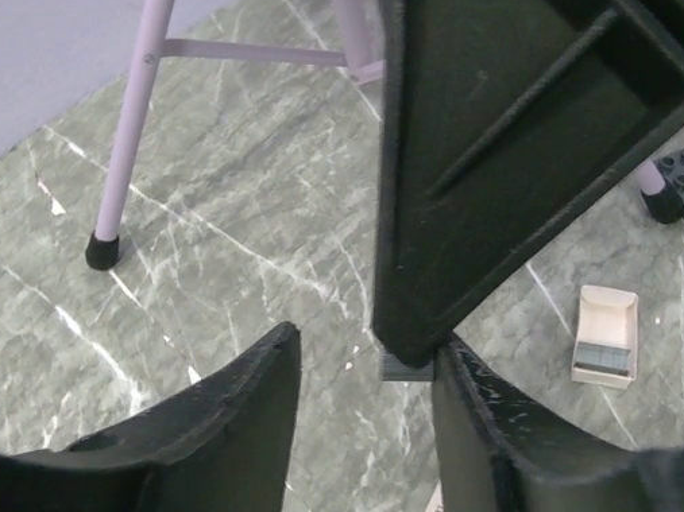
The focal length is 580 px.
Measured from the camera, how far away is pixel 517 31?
114 mm

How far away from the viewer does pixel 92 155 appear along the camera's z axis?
0.475 m

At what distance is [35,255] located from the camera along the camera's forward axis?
0.433 m

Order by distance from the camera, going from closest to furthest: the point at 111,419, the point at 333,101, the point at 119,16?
1. the point at 111,419
2. the point at 333,101
3. the point at 119,16

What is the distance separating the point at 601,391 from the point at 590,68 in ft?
0.798

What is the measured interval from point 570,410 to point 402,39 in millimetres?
253

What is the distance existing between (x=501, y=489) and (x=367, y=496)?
9.83 inches

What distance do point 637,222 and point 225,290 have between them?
26.7cm

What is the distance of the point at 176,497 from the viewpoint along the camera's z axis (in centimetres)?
7.5

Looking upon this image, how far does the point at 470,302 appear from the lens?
0.122 m

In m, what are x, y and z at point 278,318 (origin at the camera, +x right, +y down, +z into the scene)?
(-0.039, 0.039, 0.368)

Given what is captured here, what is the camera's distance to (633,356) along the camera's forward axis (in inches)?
11.70

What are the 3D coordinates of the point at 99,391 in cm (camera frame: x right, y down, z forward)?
(-14.8, 8.3, 36.6)

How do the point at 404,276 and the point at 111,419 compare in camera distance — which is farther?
the point at 111,419

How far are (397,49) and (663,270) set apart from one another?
0.288 m

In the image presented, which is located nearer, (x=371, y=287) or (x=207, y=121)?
(x=371, y=287)

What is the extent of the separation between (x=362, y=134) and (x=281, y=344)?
1.064 feet

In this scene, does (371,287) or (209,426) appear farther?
(371,287)

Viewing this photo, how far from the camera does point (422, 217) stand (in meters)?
0.122

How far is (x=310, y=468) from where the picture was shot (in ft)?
1.038

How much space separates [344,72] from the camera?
471 millimetres

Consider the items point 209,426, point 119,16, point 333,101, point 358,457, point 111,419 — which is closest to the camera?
point 209,426

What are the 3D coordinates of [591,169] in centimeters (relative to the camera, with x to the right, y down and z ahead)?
(4.9, -1.7, 11.2)
